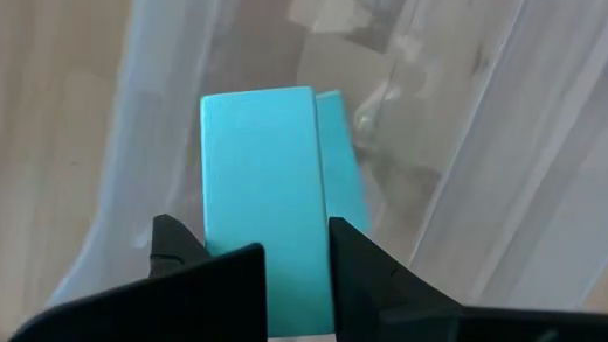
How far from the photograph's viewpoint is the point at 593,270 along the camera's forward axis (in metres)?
0.184

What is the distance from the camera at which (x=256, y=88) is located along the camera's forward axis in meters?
0.163

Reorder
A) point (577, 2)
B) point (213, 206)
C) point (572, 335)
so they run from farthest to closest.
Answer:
point (577, 2), point (213, 206), point (572, 335)

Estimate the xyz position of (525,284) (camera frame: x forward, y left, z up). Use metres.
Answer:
(0.186, -0.105, -0.054)

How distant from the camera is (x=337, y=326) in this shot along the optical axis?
92 millimetres

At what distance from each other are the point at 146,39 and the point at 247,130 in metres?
0.093

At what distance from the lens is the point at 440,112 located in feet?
0.543

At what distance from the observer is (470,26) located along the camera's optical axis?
157 mm

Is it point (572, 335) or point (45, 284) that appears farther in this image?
point (45, 284)

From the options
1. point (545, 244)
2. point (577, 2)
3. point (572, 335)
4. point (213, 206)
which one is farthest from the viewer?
point (545, 244)

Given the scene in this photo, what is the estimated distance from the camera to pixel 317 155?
3.82 inches

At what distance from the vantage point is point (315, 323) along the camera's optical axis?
91 millimetres

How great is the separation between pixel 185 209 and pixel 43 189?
0.231ft

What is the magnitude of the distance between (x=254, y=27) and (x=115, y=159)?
0.289ft

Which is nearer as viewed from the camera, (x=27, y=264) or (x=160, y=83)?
(x=160, y=83)

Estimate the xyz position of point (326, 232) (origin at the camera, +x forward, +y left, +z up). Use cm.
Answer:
(9.4, -0.5, -1.5)

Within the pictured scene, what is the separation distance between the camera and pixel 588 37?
0.158m

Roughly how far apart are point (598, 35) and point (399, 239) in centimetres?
11.5

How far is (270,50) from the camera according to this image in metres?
0.160

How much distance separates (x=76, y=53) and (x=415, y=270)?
0.184 metres

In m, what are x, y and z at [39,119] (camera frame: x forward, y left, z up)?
(0.167, 0.123, 0.024)

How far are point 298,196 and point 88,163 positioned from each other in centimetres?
12.7
